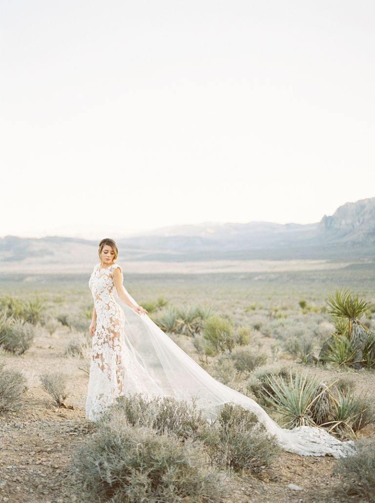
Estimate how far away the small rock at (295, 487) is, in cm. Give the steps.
Opposite edges: (287, 485), (302, 490)
Physical span ≈ 13.7 cm
Span in the image = √((302 − 287)² + (490 − 485)²) = 16 px
Focal length ≈ 460 px
Distance = focal length × physical span ÷ span in the image = 460 × 13.7 ÷ 16 = 393.9 cm
